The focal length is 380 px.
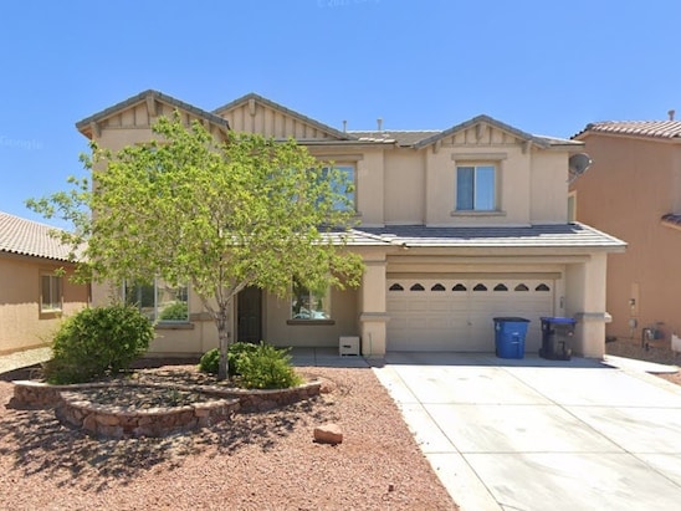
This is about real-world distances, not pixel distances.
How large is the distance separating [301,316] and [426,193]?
17.8 ft

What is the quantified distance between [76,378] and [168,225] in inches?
134

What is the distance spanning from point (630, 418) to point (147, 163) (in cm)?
905

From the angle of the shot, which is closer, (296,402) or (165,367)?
(296,402)

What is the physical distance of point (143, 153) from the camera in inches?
254

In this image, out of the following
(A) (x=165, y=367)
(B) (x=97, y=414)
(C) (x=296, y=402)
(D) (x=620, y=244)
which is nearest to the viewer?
(B) (x=97, y=414)

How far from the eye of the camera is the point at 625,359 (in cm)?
1101

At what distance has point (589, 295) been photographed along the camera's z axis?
10567mm

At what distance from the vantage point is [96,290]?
9603mm

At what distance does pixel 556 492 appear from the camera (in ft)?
13.9

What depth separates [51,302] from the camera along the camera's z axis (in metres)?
12.7

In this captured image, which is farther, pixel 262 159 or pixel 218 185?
pixel 262 159

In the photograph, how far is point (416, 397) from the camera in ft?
23.5

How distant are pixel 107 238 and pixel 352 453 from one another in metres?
5.09

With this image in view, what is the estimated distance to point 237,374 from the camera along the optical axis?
726 cm

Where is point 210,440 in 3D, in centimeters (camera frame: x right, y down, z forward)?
(-178, 253, 515)

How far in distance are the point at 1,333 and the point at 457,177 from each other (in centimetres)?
1407

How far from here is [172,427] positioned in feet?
17.7

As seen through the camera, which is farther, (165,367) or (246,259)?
(165,367)

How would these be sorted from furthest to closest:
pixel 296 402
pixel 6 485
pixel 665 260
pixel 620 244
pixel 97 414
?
1. pixel 665 260
2. pixel 620 244
3. pixel 296 402
4. pixel 97 414
5. pixel 6 485

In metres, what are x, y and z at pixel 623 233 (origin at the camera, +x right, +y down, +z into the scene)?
(10.48, -0.83, 14.58)

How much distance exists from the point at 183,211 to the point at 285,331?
6418mm

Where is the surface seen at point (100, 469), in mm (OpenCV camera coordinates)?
(-2865, 2544, 4444)
